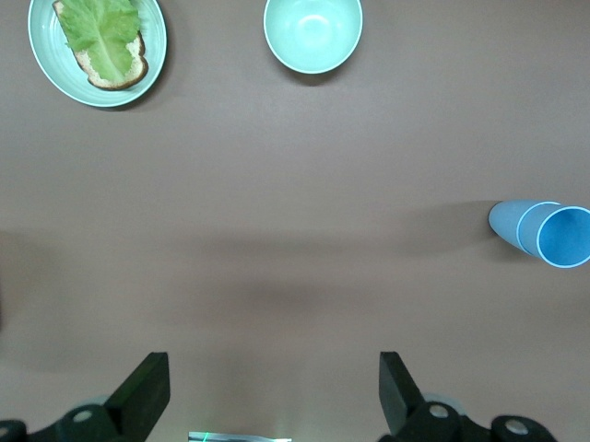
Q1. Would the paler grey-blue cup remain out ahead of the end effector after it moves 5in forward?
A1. yes

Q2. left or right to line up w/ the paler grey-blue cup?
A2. right

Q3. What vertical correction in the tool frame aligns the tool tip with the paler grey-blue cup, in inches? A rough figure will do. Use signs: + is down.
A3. -1

